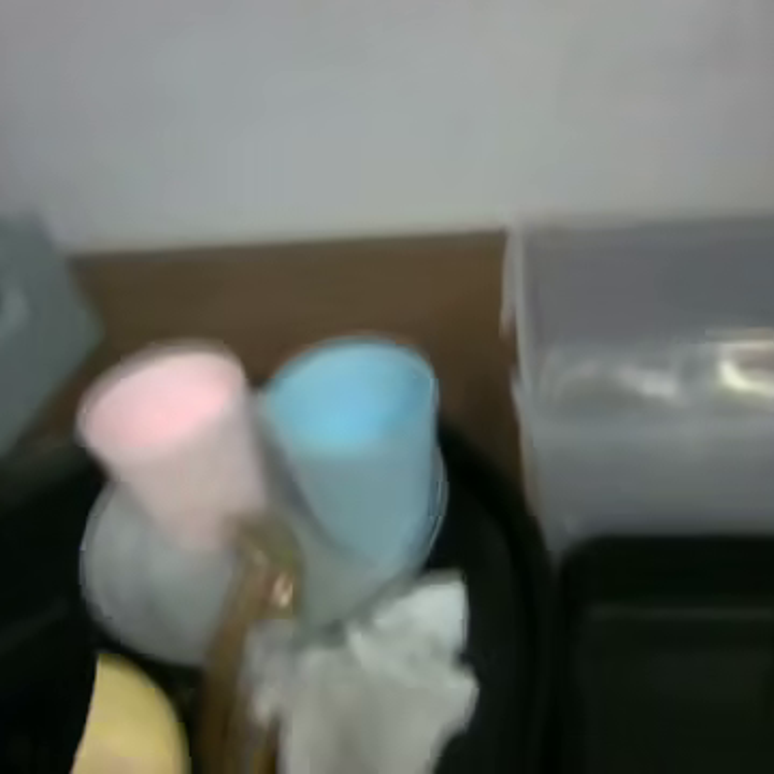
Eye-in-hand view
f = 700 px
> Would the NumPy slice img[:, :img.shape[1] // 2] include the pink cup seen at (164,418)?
Yes
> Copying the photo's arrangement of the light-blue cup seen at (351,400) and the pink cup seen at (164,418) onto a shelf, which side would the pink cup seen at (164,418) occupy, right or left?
Left
